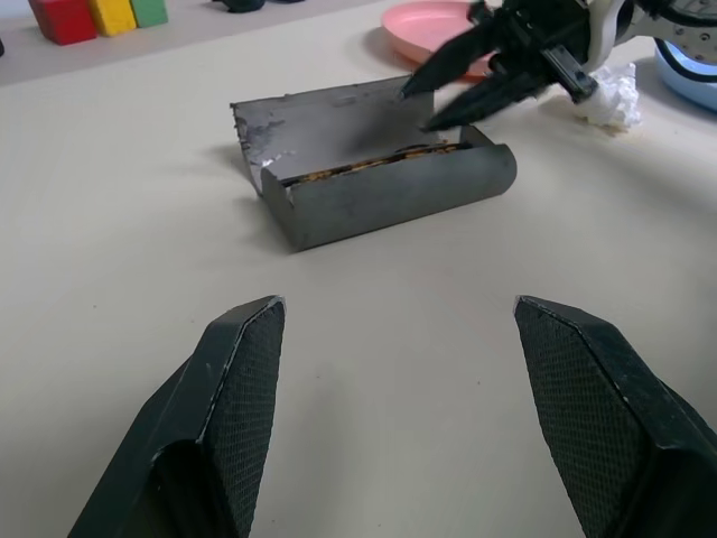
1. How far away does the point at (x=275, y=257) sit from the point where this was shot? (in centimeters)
24.3 cm
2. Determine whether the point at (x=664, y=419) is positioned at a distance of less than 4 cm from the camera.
nope
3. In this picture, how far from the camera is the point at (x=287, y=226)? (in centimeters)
24.9 cm
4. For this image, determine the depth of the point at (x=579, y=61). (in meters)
0.277 m
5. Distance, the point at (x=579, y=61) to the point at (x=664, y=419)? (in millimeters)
283 mm
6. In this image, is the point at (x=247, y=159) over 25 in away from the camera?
nope
